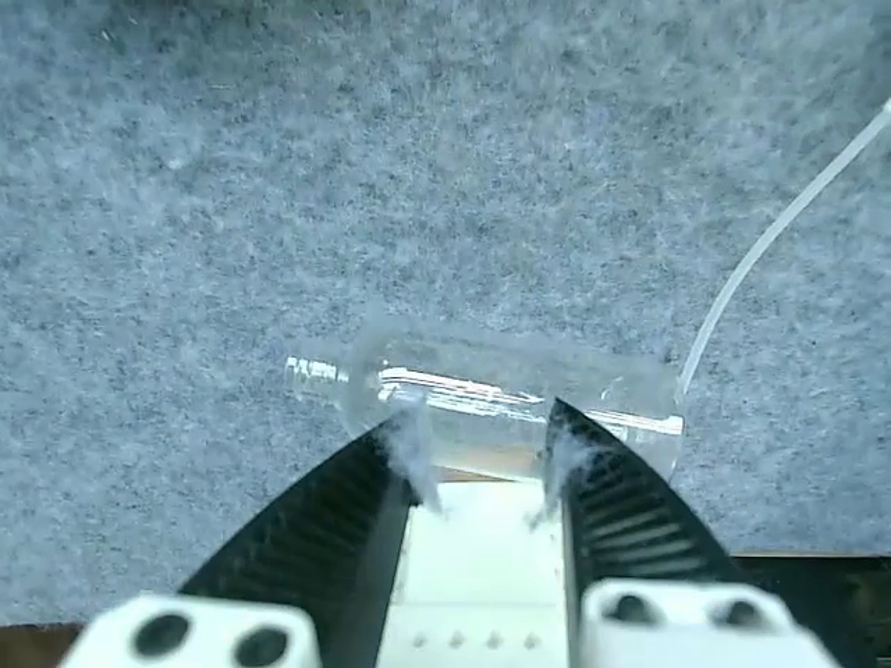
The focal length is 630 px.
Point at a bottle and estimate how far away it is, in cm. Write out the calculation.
Position in the image: (487, 388)
Edge pixels: (285, 376), (681, 431)
Span in pixels = sqrt((681 - 285)^2 + (431 - 376)^2) = 400 px
Physical span: about 13.2 cm
Distance = focal length * physical span / span in pixels = 630 * 13.2 / 400 = 20.8 cm
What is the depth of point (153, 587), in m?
0.26
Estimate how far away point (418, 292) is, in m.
0.19
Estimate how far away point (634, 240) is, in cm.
18.0
